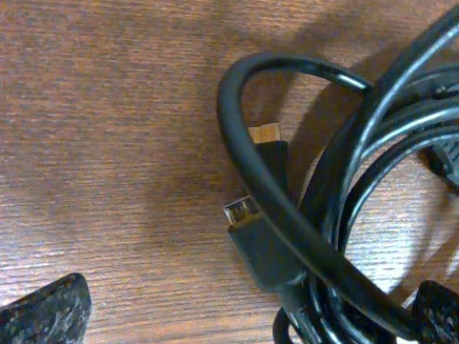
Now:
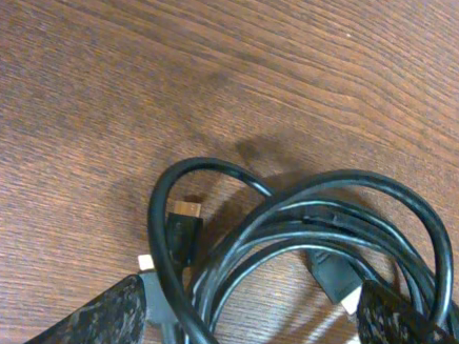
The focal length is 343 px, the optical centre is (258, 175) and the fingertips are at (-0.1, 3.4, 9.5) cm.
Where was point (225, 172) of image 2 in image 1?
[298, 68]
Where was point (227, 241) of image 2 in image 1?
[337, 154]
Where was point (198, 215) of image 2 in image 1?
[279, 138]
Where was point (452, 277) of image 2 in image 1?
out of view
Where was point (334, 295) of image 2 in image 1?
out of view
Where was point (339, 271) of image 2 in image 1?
out of view
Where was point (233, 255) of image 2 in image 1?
[356, 166]
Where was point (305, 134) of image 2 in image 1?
out of view
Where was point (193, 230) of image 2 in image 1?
[279, 159]
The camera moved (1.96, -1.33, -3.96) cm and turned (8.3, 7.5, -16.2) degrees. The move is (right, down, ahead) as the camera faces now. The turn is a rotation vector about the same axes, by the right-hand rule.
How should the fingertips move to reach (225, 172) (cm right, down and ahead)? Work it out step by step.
In image 1: (298, 68)
Lens distortion: small
Without the rotation = (298, 68) rotated by (-8.3, -7.5, 16.2) degrees = (273, 129)
Disparity in x = 273 - 225 = 48 px
Pixels from centre = 273 - 258 = 15 px
Depth = (focal length * move right - pixels from centre * move ahead) / disparity = (343 * 1.96 - 15 * (-3.96)) / 48 = (672.28 - (-59.4)) / 48 = 731.68 / 48 = 15.2 cm
Right of the camera = (x - centre x) * depth / focal length = (225 - 258) * 15.2 / 343 = -1.5 cm
Down from the camera = (y - centre y) * depth / focal length = (172 - 175) * 15.2 / 343 = -0.1 cm
Offset = (right, down, depth) - fingertips = (-1.5, -0.1, 15.2) - (-0.1, 3.4, 9.5) = (-1.4, -3.5, 5.7) cm
Between the fingers? no
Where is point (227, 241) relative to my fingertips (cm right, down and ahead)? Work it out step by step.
In image 1: (337, 154)
Lens distortion: small
Without the rotation = (337, 154) rotated by (-8.3, -7.5, 16.2) degrees = (287, 219)
Disparity in x = 287 - 227 = 60 px
Pixels from centre = 287 - 258 = 29 px
Depth = (focal length * move right - pixels from centre * move ahead) / disparity = (343 * 1.96 - 29 * (-3.96)) / 60 = (672.28 - (-114.84)) / 60 = 787.12 / 60 = 13.1 cm
Right of the camera = (x - centre x) * depth / focal length = (227 - 258) * 13.1 / 343 = -1.2 cm
Down from the camera = (y - centre y) * depth / focal length = (241 - 175) * 13.1 / 343 = 2.5 cm
Offset = (right, down, depth) - fingertips = (-1.2, 2.5, 13.1) - (-0.1, 3.4, 9.5) = (-1.1, -0.9, 3.6) cm
Between the fingers? no
